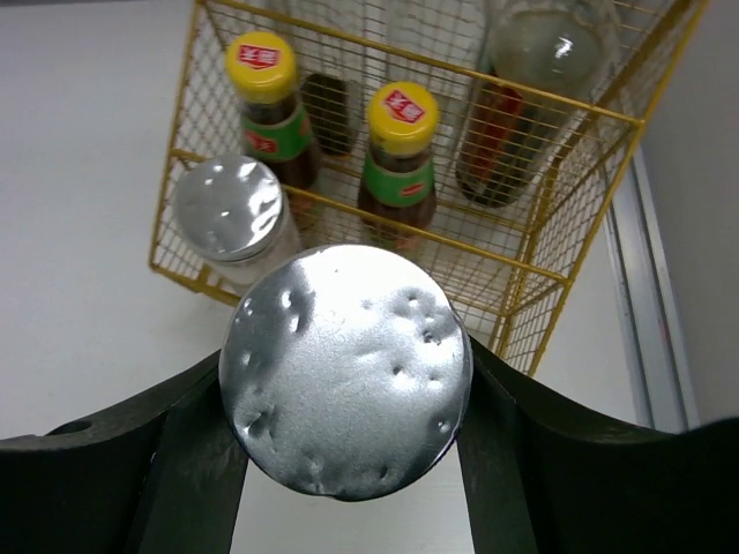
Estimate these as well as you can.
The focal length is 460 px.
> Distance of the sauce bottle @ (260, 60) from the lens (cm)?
Roughly 20.9 cm
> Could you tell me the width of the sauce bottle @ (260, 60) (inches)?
Roughly 1.3 in
